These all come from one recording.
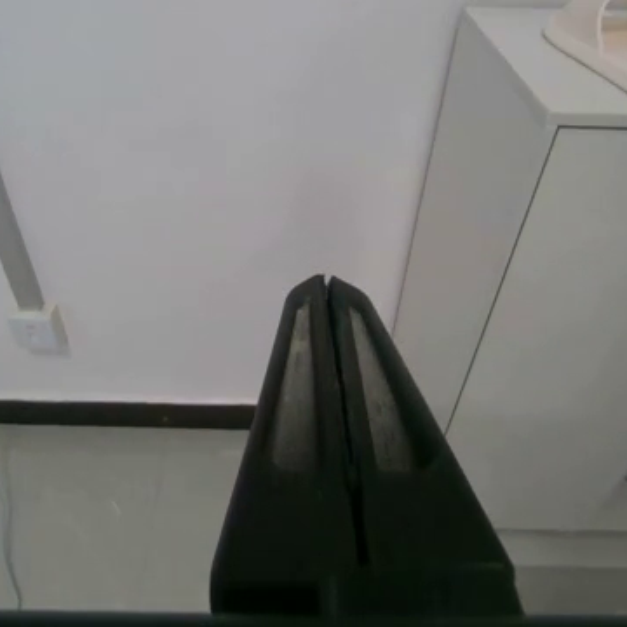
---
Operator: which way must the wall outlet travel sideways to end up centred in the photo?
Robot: Right.
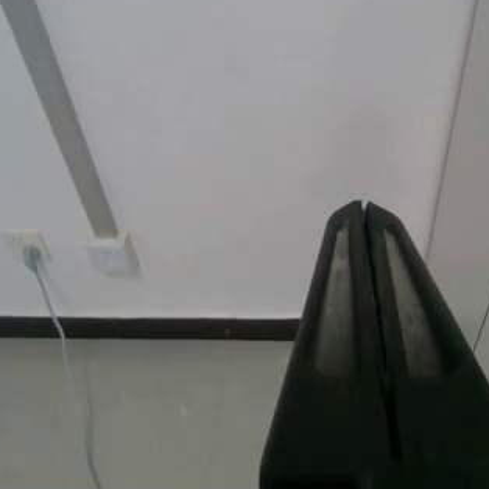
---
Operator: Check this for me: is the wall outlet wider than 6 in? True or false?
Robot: False.
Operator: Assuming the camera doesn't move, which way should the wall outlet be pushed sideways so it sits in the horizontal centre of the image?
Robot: Right.
